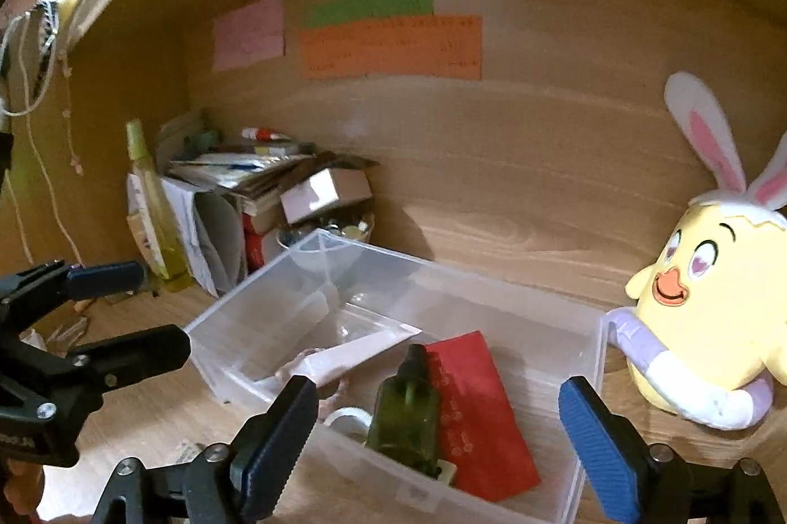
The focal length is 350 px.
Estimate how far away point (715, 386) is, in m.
0.16
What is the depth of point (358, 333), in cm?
31.3
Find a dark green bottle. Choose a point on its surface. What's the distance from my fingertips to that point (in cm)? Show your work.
Where the fingertips would meet: pixel (439, 387), depth ≈ 12.9 cm
Dark green bottle: pixel (406, 411), depth ≈ 19.3 cm
Ahead = object depth - fingertip depth = 19.3 - 12.9 = 6.4 cm
Right of the fingertips ≈ -1.8 cm
Down from the fingertips ≈ 3.3 cm
Total distance = √(ahead² + right² + down²) = √(6.4² + (-1.8)² + 3.3²) = 7.4 cm
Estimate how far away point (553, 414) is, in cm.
24.8
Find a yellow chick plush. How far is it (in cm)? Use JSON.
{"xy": [716, 309], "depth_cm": 17.0}
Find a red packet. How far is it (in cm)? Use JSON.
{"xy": [481, 439], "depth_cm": 21.6}
